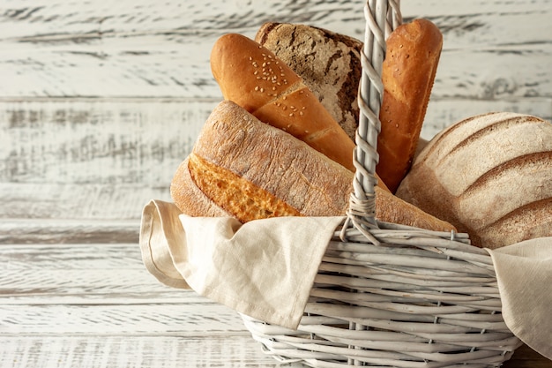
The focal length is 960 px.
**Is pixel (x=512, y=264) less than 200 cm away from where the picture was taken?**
Yes.

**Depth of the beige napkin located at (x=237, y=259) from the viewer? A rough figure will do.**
83 cm.

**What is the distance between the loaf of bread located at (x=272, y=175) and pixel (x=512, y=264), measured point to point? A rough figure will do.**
23 cm.

